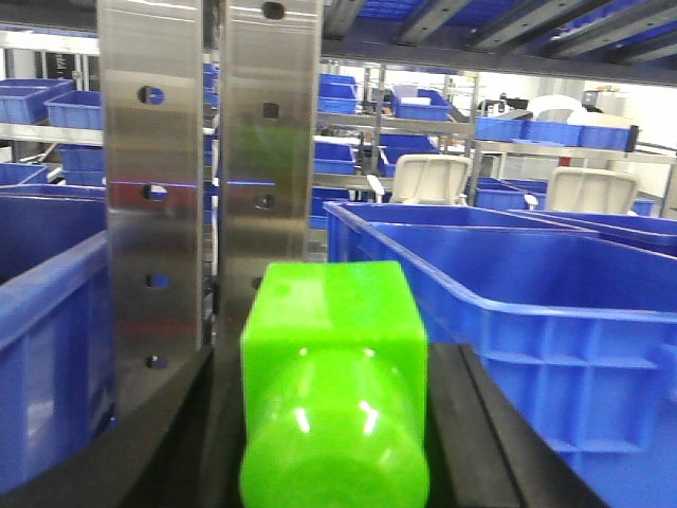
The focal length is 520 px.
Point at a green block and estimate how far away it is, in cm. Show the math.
Pixel: (333, 319)
Endpoints: (243, 384), (426, 384)
Size in pixels = 426 − 243 = 183 px
Physical size ≈ 3.2 cm
Depth = focal length × physical size / size in pixels = 520 × 3.2 / 183 = 9.1 cm
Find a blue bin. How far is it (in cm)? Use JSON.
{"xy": [508, 319], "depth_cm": 27.3}
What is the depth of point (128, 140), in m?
0.260
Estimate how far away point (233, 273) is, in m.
0.269
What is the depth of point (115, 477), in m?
0.070
